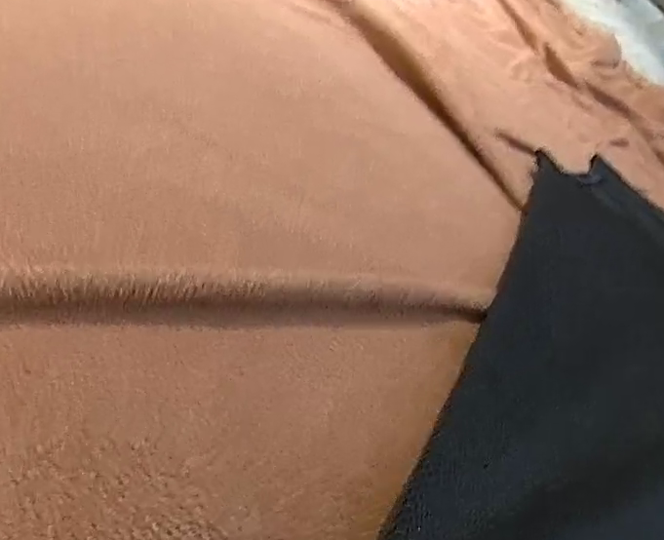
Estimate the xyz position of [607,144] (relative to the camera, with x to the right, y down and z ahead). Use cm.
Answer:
(27.2, -14.1, 55.6)

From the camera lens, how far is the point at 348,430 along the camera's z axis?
140 mm

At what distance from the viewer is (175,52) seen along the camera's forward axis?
221mm

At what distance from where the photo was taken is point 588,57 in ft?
2.458

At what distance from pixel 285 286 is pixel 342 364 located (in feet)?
0.087

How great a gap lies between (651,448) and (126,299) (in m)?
0.205

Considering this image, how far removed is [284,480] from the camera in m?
0.122

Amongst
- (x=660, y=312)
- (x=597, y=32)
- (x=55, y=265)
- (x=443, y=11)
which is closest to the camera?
(x=55, y=265)

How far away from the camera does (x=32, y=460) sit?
96mm

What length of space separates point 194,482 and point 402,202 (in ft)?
0.497

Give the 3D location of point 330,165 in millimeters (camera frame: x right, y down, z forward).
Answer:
(-1, -40, 223)

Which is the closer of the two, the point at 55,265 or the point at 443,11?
the point at 55,265

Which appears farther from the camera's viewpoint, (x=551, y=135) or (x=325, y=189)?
(x=551, y=135)

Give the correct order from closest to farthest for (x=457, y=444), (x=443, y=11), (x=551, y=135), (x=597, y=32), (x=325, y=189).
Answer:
(x=457, y=444)
(x=325, y=189)
(x=551, y=135)
(x=443, y=11)
(x=597, y=32)

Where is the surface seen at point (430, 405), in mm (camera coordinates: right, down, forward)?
(28, 38, 162)

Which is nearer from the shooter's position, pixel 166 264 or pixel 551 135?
pixel 166 264

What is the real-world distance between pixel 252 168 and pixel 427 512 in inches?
4.73

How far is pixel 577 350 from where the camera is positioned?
0.737 feet

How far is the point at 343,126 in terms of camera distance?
0.828ft

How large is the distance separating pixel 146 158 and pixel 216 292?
2.02 inches

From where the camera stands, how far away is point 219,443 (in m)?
0.120

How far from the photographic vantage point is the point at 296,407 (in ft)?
0.448
